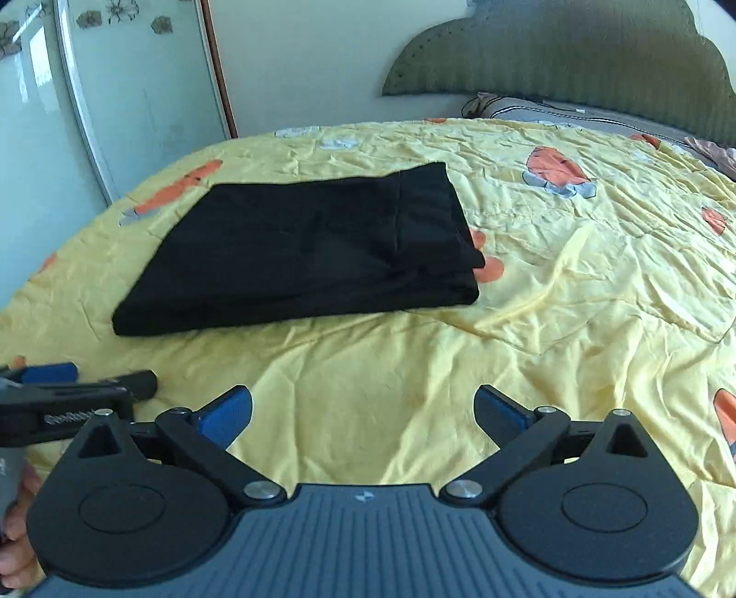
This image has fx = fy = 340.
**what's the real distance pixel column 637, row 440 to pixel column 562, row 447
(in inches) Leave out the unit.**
1

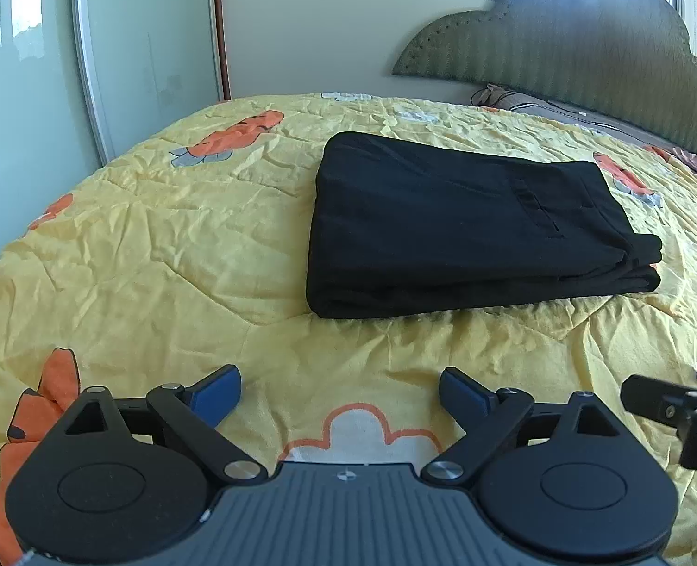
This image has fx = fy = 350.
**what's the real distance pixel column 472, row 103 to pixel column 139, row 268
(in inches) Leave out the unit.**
54

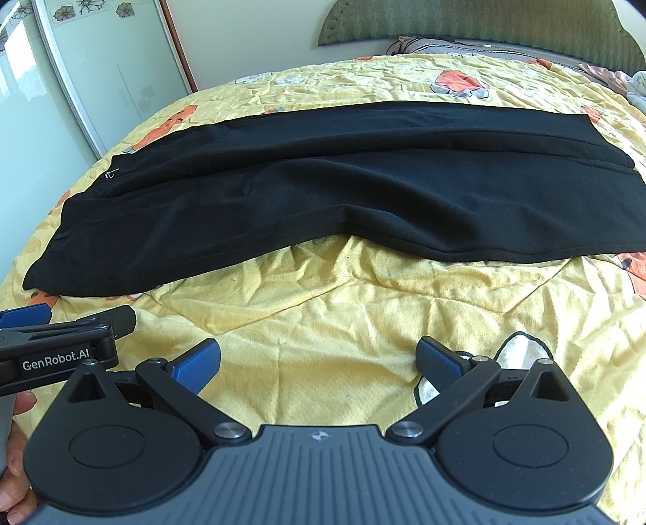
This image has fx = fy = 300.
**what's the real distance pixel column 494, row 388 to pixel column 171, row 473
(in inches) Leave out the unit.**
3

